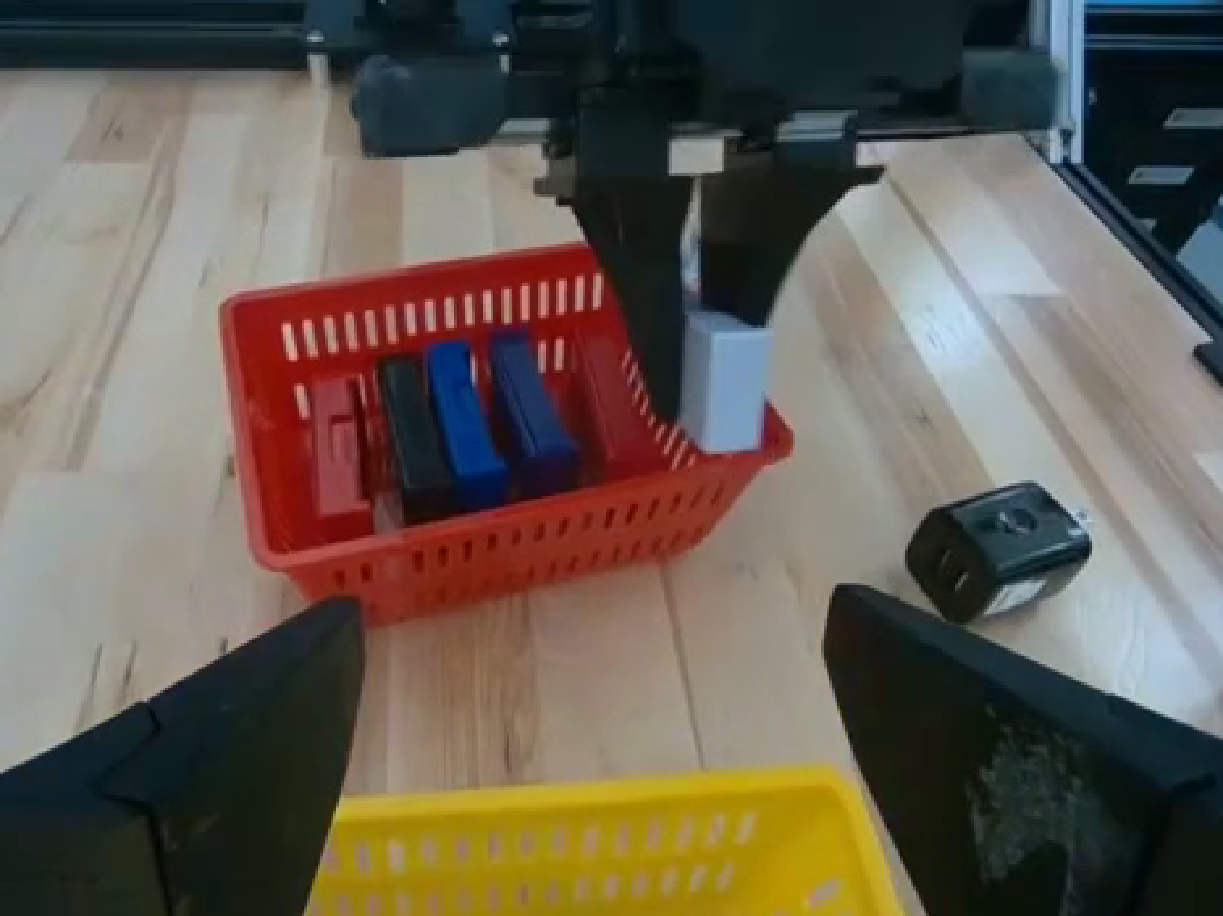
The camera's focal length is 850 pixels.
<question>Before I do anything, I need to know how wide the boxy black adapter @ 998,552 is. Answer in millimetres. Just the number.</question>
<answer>35</answer>
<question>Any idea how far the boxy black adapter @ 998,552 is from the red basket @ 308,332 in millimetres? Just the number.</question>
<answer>229</answer>
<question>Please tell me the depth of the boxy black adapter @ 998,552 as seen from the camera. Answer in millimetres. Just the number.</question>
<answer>253</answer>
